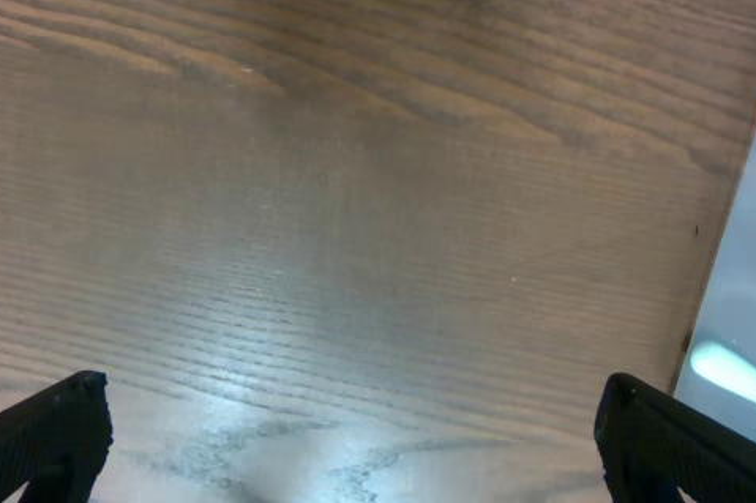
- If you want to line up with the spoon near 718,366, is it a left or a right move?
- Pretty sure it's right.
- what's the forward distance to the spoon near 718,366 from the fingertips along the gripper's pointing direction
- Roughly 173 millimeters.
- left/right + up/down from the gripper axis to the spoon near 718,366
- It's 233 millimeters right and 149 millimeters down.
